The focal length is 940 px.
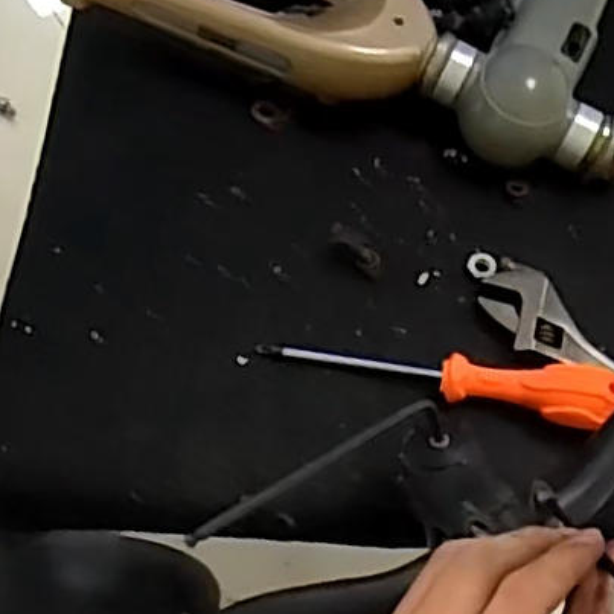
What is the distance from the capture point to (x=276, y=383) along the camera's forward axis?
1.638ft

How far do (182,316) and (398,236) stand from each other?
134 mm

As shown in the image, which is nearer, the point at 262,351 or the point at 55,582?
the point at 262,351

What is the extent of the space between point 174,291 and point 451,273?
15.5 centimetres

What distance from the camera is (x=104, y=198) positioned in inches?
21.38

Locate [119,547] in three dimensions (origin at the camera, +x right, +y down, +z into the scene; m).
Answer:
(-0.123, 0.160, 0.636)

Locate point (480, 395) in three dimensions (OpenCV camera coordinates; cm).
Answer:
(9.0, 4.6, 48.5)

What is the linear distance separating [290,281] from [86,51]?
0.20 m

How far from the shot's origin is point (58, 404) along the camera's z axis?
50.0cm

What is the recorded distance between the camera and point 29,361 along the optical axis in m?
0.51

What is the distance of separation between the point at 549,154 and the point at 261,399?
0.23 metres

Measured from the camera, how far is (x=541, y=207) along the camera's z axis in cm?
56.4

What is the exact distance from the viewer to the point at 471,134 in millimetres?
563

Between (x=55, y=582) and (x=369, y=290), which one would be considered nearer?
(x=369, y=290)

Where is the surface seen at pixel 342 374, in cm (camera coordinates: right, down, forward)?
(1.9, 3.6, 50.1)

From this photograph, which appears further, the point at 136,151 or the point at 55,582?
the point at 55,582

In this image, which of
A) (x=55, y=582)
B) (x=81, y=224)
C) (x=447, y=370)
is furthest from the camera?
(x=55, y=582)

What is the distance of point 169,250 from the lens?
52.9 centimetres

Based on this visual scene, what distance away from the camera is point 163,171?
1.804 feet

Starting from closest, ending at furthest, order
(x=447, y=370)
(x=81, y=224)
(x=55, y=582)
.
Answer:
(x=447, y=370), (x=81, y=224), (x=55, y=582)

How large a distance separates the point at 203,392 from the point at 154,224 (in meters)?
0.10

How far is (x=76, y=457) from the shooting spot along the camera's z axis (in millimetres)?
490

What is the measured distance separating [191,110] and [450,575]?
352 millimetres
